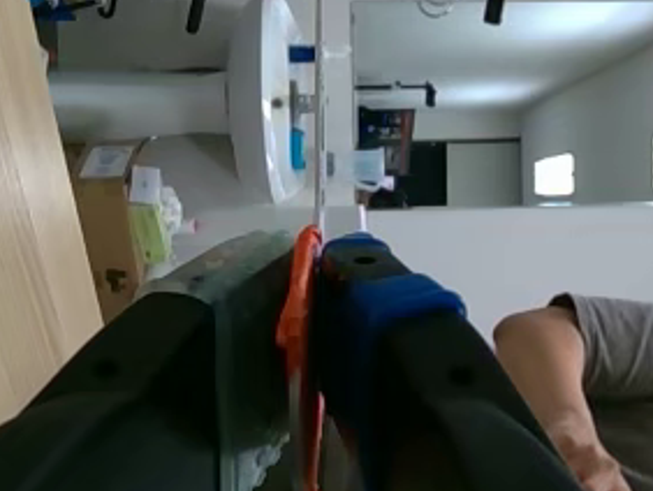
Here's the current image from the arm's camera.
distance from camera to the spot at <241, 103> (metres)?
2.20 m
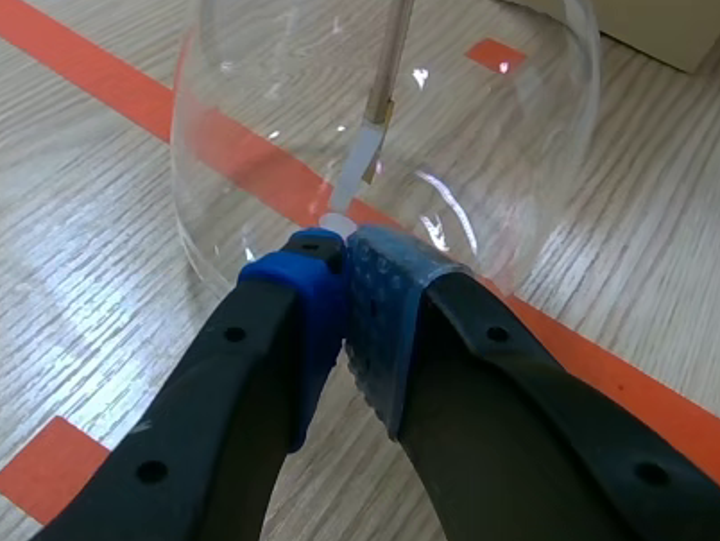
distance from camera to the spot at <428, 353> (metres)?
0.10 m
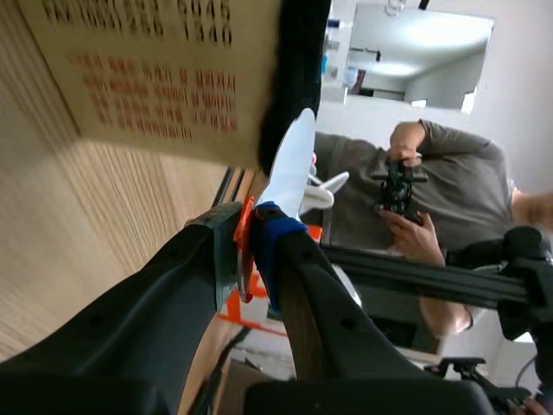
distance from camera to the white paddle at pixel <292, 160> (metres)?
0.15 m
